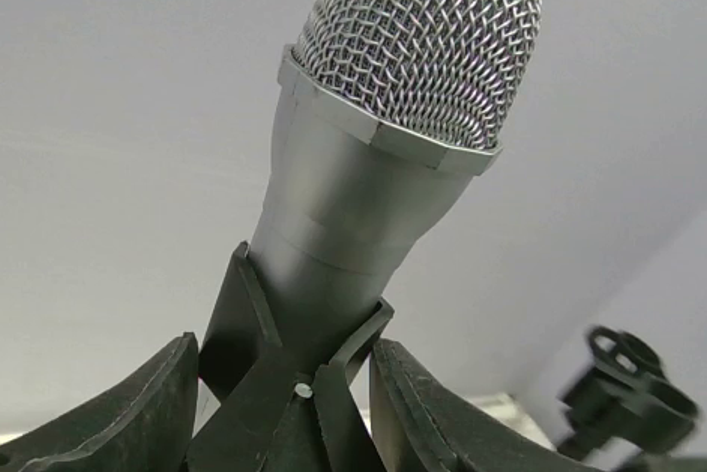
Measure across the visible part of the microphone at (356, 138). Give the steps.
Actual size ≈ 4.0 cm
Endpoints: (281, 94), (456, 198)
Apparent size = √((456 − 281)² + (198 − 94)²) = 204 px
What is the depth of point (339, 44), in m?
0.102
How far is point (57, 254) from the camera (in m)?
0.344
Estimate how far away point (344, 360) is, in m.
0.125
